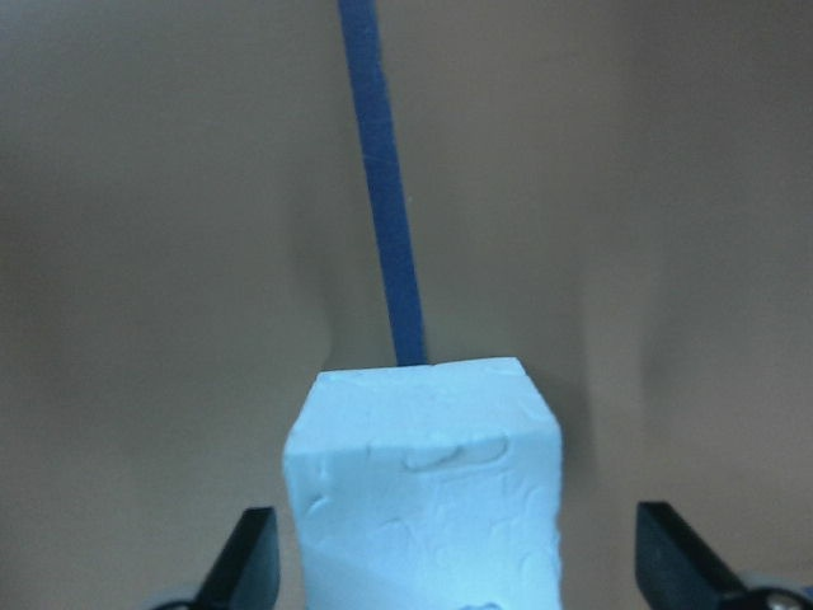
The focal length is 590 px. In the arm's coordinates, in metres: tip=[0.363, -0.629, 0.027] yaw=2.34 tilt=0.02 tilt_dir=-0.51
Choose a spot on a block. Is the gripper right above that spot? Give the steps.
Block: pixel (424, 469)
Where the gripper would land: (452, 517)
Gap right in the picture ≈ -0.008 m
Gap up in the picture ≈ 0.027 m
Picture right, in the arm's axes = (cos(yaw), sin(yaw)) = (cos(2.34), sin(2.34)) = (-0.696, 0.718)
Picture up, in the arm's axes = (-sin(yaw), cos(yaw)) = (-0.718, -0.696)
Move = gap right * picture right + gap up * picture up = -0.008 * (-0.696, 0.718) + 0.027 * (-0.718, -0.696) = (-0.014, -0.025) m
Target = tip + move = (0.363, -0.629) + (-0.014, -0.025) = (0.349, -0.654) m
Length of the move = sqrt((-0.014)^2 + (-0.025)^2) = 0.029 m
Lined up (within 0.02 m)? 0.029 >= 0.02, so no
